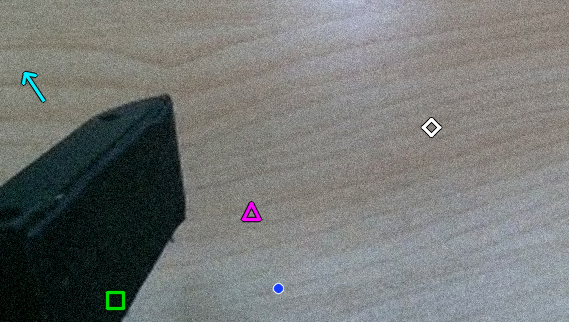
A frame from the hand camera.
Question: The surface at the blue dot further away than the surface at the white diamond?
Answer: No

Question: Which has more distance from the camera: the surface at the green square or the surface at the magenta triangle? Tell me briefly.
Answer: That's the surface at the magenta triangle.

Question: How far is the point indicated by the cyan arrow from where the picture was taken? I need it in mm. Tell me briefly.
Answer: The depth is 154 mm.

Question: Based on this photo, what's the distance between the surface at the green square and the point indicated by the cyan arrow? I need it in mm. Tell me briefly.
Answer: I'd say 98 mm.

